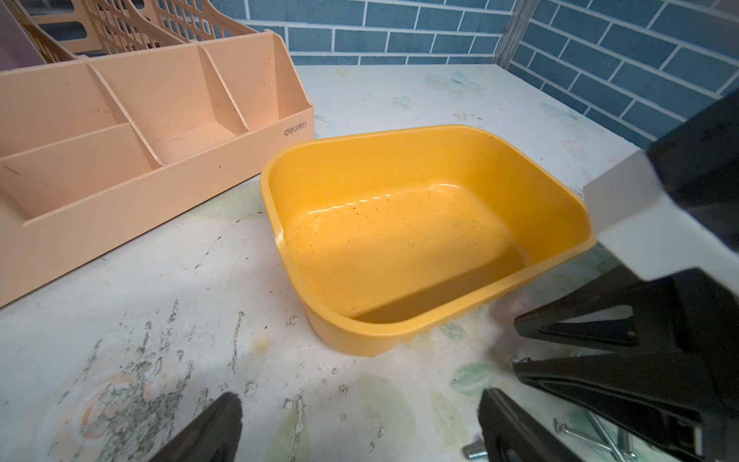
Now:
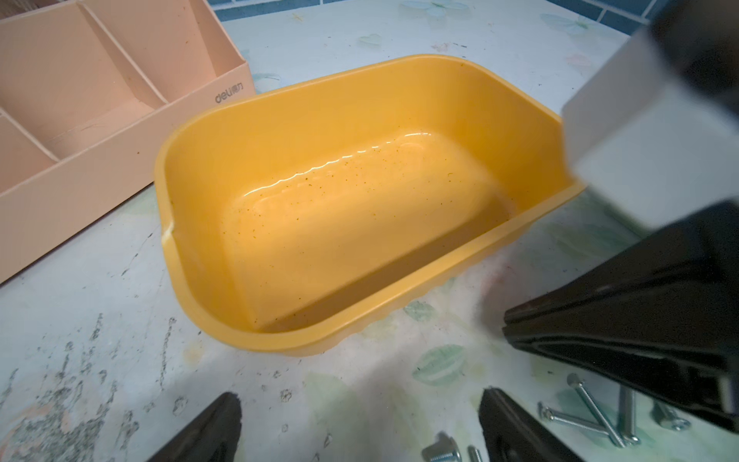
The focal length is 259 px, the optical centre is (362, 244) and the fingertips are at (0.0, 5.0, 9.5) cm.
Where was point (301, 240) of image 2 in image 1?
[352, 259]
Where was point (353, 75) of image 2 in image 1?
[406, 133]
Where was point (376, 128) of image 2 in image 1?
[414, 175]
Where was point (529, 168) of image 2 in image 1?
[542, 225]
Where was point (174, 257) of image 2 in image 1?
[287, 255]
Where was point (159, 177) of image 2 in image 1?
[266, 190]
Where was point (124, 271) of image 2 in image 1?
[197, 265]
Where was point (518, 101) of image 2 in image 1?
[534, 171]
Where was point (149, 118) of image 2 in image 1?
[236, 140]
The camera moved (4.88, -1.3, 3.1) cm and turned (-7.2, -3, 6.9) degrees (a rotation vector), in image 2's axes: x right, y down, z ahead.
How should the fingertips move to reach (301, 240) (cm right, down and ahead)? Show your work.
In image 1: (352, 259)
Lens distortion: small
With the camera's turn undone = (352, 259) rotated by (7.2, 3, -6.9) degrees = (365, 227)
Parallax in x = 365 - 301 = 64 px
Pixels from centre = 365 - 362 = 3 px
Depth = (focal length * move right - pixels from centre * move ahead) / parallax = (259 * 4.88 - 3 * 3.1) / 64 = (1263.92 - 9.3) / 64 = 1254.62 / 64 = 19.6 cm
Right of the camera = (x - centre x) * depth / focal length = (301 - 362) * 19.6 / 259 = -4.6 cm
Down from the camera = (y - centre y) * depth / focal length = (240 - 244) * 19.6 / 259 = -0.3 cm
From the fingertips = (right, down, depth) - fingertips = (-4.6, -0.3, 19.6) - (0.0, 5.0, 9.5) = (-4.6, -5.3, 10.1) cm
Between the fingers? no
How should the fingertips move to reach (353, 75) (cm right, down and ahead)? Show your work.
In image 1: (406, 133)
Lens distortion: small
With the camera's turn undone = (406, 133) rotated by (7.2, 3, -6.9) degrees = (407, 85)
Parallax in x = 407 - 353 = 54 px
Pixels from centre = 407 - 362 = 45 px
Depth = (focal length * move right - pixels from centre * move ahead) / parallax = (259 * 4.88 - 45 * 3.1) / 54 = (1263.92 - 139.5) / 54 = 1124.42 / 54 = 20.8 cm
Right of the camera: about -0.7 cm
Down from the camera: about -12.8 cm
From the fingertips = (right, down, depth) - fingertips = (-0.7, -12.8, 20.8) - (0.0, 5.0, 9.5) = (-0.7, -17.8, 11.3) cm
Between the fingers? no
